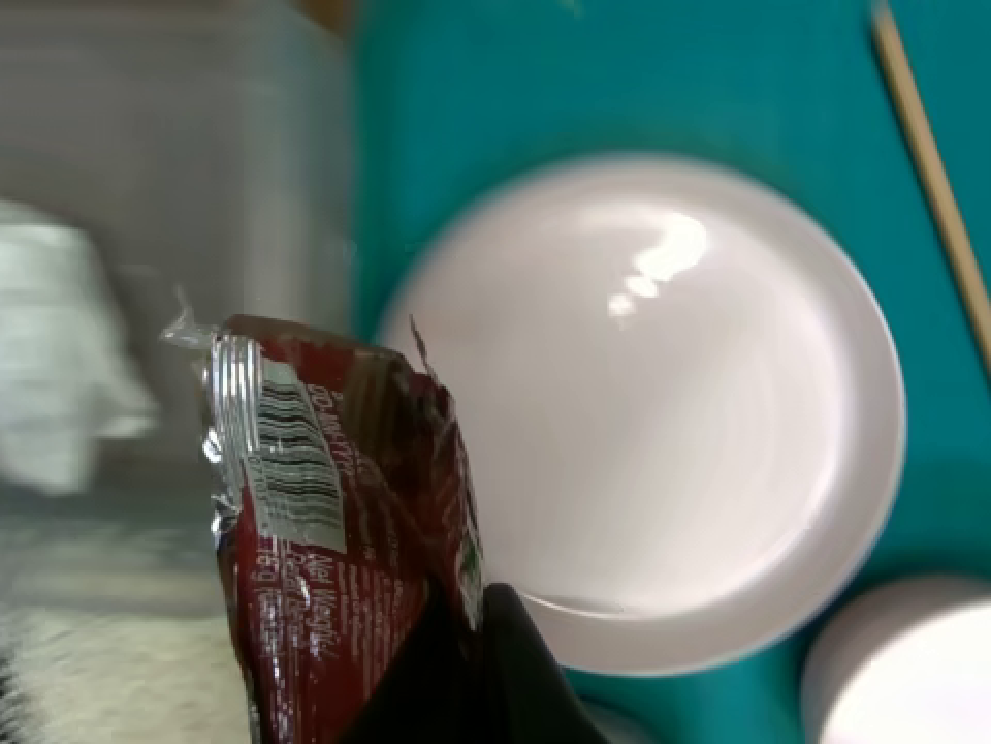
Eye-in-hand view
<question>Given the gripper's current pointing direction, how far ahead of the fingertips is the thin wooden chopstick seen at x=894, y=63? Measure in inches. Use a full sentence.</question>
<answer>Looking down the gripper's axis, the fingertips are behind the thin wooden chopstick seen at x=894, y=63 by 7.2 inches.</answer>
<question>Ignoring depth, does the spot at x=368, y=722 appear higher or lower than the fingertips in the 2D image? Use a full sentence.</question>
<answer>In the 2D image, the spot at x=368, y=722 appears lower than the fingertips.</answer>
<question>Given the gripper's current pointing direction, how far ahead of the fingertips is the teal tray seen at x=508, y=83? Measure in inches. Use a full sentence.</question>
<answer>Looking down the gripper's axis, the fingertips are behind the teal tray seen at x=508, y=83 by 7.8 inches.</answer>
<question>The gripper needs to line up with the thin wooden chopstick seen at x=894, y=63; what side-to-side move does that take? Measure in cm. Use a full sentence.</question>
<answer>The side-to-side move that centers the gripper on the thin wooden chopstick seen at x=894, y=63 is 14.5 centimetres to the right.</answer>
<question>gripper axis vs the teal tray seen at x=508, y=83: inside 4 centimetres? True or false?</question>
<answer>false</answer>
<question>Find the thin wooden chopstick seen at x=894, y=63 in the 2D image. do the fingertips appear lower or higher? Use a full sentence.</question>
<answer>In the 2D image, the fingertips appear lower than the thin wooden chopstick seen at x=894, y=63.</answer>
